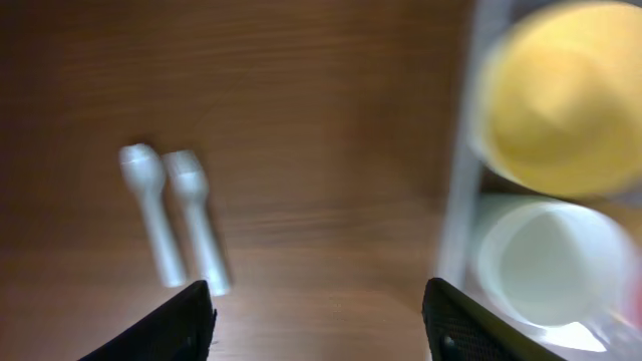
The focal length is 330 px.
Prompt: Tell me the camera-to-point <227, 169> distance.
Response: 33.3 centimetres, roughly.

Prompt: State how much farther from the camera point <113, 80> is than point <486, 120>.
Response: About 12.5 centimetres.

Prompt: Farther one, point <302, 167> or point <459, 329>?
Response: That's point <302, 167>.

